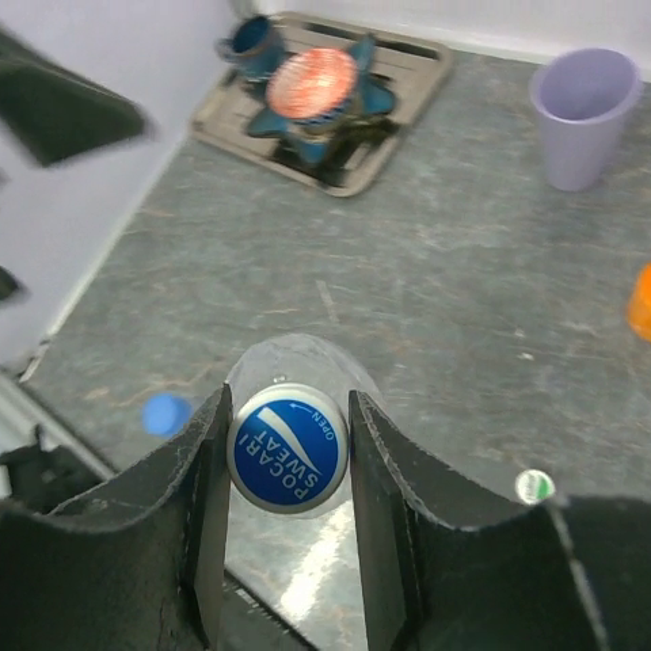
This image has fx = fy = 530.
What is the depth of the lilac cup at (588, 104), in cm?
50.8
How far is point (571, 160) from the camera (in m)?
0.524
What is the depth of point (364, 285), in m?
0.633
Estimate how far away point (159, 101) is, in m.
0.858
